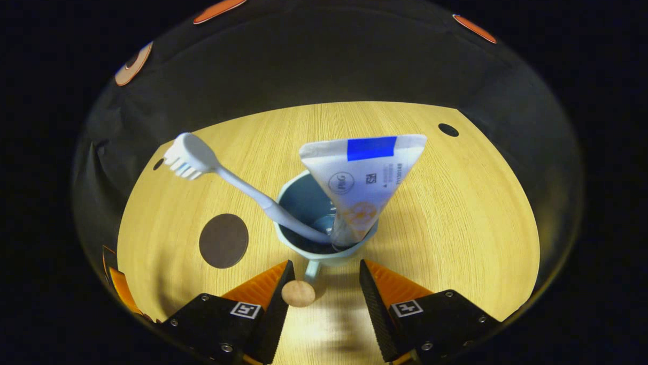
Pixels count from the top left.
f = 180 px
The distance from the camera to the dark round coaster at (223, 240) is 202 millimeters.
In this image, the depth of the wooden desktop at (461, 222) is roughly 189 millimeters.
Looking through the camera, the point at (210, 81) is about 259 millimeters away.
